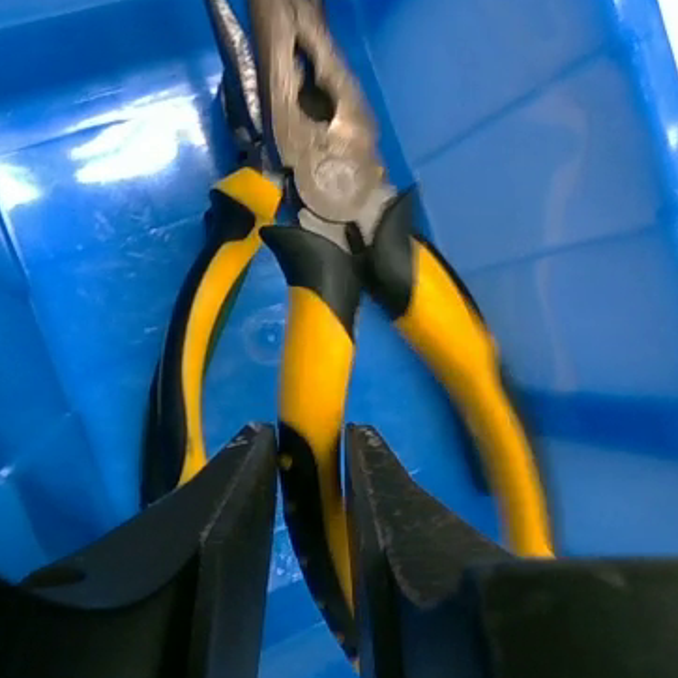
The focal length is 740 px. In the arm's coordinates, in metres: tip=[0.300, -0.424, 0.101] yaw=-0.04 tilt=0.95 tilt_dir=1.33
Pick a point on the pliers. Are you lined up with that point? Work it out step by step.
Pliers: pixel (353, 242)
Going straight down, the gripper lands at: (306, 436)
Offset right in the image ≈ 0.004 m
Offset up in the image ≈ 0.036 m
Image right, in the arm's axes = (cos(yaw), sin(yaw)) = (cos(-0.04), sin(-0.04)) = (0.999, -0.040)
Image up, in the arm's axes = (-sin(yaw), cos(yaw)) = (0.040, 0.999)
Move = offset right × image right + offset up × image up = 0.004 × (0.999, -0.040) + 0.036 × (0.040, 0.999) = (0.005, 0.036) m
Goal = tip + move = (0.300, -0.424) + (0.005, 0.036) = (0.305, -0.388) m
Distance to move = √(0.005² + 0.036²) = 0.036 m
Lined up (within 0.02 m)? 0.036 ≥ 0.02, so no
